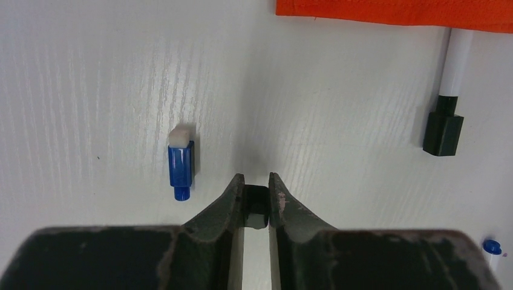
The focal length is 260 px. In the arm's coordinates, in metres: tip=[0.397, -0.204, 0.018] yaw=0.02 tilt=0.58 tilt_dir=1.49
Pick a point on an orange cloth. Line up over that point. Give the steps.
Orange cloth: at (485, 15)
Spot straight below the gripper: (257, 178)
Gap right in the picture ~ 0.105 m
Gap up in the picture ~ 0.082 m
Picture right, in the arm's axes = (cos(yaw), sin(yaw)) = (cos(0.02), sin(0.02)) = (1.000, 0.020)
Picture up, in the arm's axes = (-sin(yaw), cos(yaw)) = (-0.020, 1.000)
Move = gap right * picture right + gap up * picture up = 0.105 * (1.000, 0.020) + 0.082 * (-0.020, 1.000) = (0.103, 0.084) m
Target = tip + move = (0.397, -0.204) + (0.103, 0.084) = (0.500, -0.120) m
Distance to move = sqrt(0.103**2 + 0.084**2) = 0.133 m
Already lined up (within 0.02 m)? 0.133 >= 0.02, so no
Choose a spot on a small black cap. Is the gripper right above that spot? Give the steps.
Small black cap: at (444, 122)
Spot straight below the gripper: (257, 178)
Gap right in the picture ~ 0.101 m
Gap up in the picture ~ 0.031 m
Picture right, in the arm's axes = (cos(yaw), sin(yaw)) = (cos(0.02), sin(0.02)) = (1.000, 0.020)
Picture up, in the arm's axes = (-sin(yaw), cos(yaw)) = (-0.020, 1.000)
Move = gap right * picture right + gap up * picture up = 0.101 * (1.000, 0.020) + 0.031 * (-0.020, 1.000) = (0.100, 0.033) m
Target = tip + move = (0.397, -0.204) + (0.100, 0.033) = (0.497, -0.171) m
Distance to move = sqrt(0.100**2 + 0.033**2) = 0.105 m
Lined up (within 0.02 m)? 0.105 >= 0.02, so no
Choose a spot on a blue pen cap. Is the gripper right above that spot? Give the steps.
Blue pen cap: at (180, 154)
Spot straight below the gripper: (257, 178)
Gap right in the picture ~ -0.041 m
Gap up in the picture ~ 0.018 m
Picture right, in the arm's axes = (cos(yaw), sin(yaw)) = (cos(0.02), sin(0.02)) = (1.000, 0.020)
Picture up, in the arm's axes = (-sin(yaw), cos(yaw)) = (-0.020, 1.000)
Move = gap right * picture right + gap up * picture up = -0.041 * (1.000, 0.020) + 0.018 * (-0.020, 1.000) = (-0.041, 0.017) m
Target = tip + move = (0.397, -0.204) + (-0.041, 0.017) = (0.356, -0.187) m
Distance to move = sqrt((-0.041)**2 + 0.017**2) = 0.044 m
Lined up (within 0.02 m)? 0.044 >= 0.02, so no
